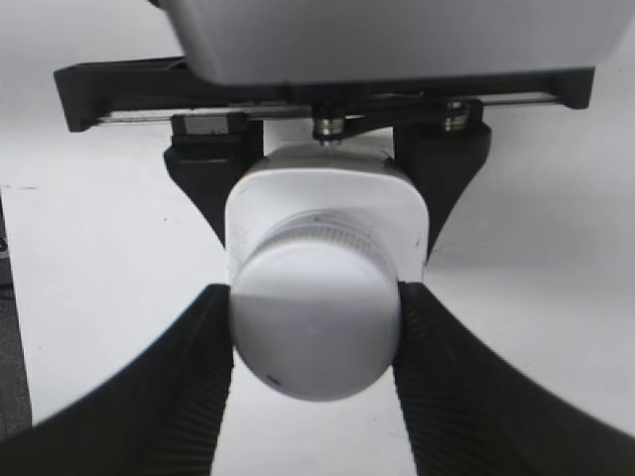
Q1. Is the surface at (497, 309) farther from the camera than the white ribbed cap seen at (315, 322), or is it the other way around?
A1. the surface at (497, 309)

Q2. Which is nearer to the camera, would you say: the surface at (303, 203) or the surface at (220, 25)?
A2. the surface at (220, 25)

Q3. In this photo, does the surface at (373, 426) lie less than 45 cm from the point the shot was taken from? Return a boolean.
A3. true

